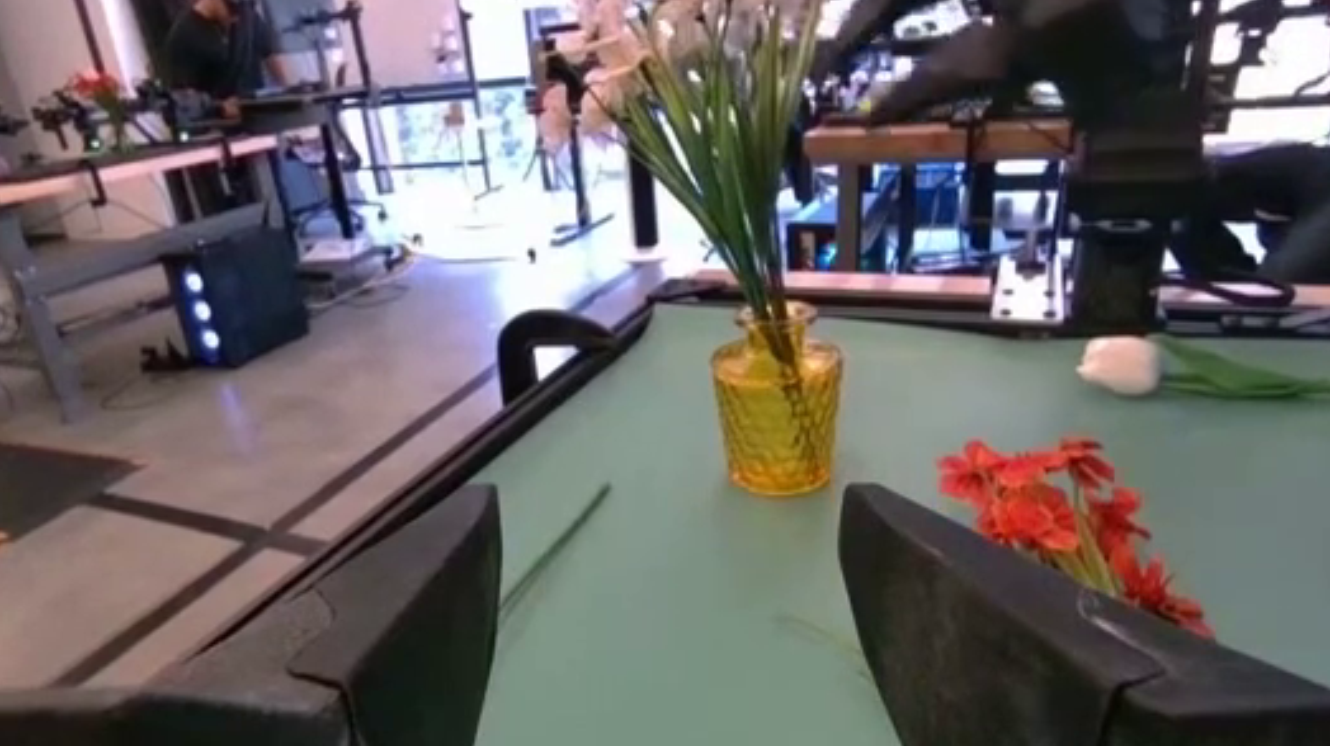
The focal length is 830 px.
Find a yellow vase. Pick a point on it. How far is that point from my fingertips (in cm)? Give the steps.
Where the fingertips would meet: at (670, 526), depth ≈ 11.0 cm
Yellow vase: at (775, 371), depth ≈ 44.9 cm
Ahead = object depth − fingertip depth = 44.9 − 11.0 = 33.9 cm
Right of the fingertips ≈ 8.8 cm
Down from the fingertips ≈ -2.5 cm
Total distance = √(ahead² + right² + down²) = √(33.9² + 8.8² + (-2.5)²) = 35.1 cm
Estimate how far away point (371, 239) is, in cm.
470.7
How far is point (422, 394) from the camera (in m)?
2.88
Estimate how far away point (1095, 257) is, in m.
0.60
